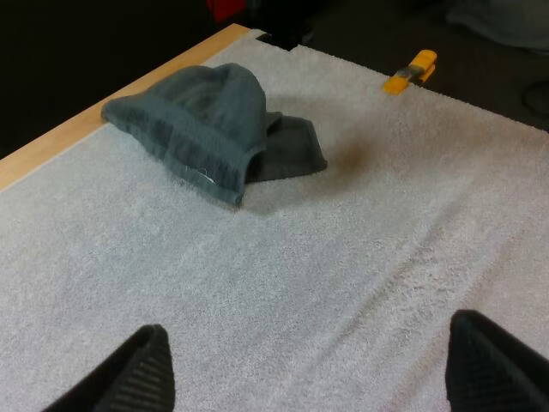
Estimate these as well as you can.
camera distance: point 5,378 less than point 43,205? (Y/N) Y
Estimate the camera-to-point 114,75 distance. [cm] 71.5 centimetres
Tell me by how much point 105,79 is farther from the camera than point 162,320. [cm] 27.9 centimetres
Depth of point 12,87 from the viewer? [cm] 65.8 centimetres
